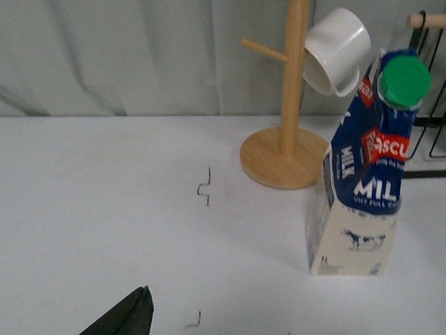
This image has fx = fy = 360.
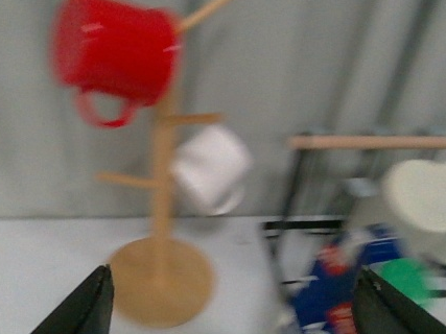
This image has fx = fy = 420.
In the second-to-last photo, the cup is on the right.
